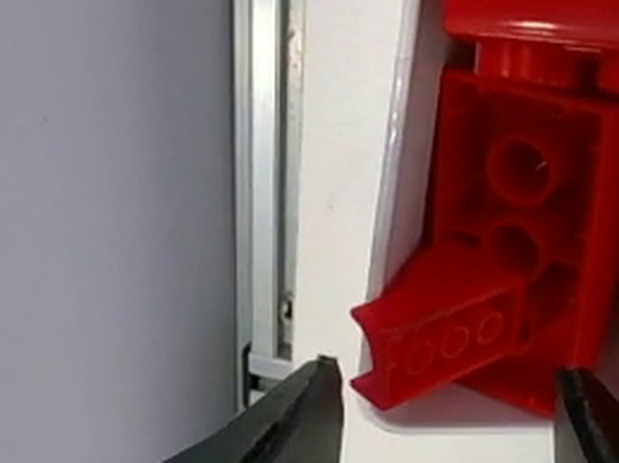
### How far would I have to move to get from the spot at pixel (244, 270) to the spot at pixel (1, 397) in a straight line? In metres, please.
0.120

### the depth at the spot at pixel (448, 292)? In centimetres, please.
16.2

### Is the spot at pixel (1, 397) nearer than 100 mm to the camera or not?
no

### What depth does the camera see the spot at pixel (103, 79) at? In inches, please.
11.1

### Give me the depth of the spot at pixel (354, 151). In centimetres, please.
30.5

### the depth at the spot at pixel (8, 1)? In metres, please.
0.240

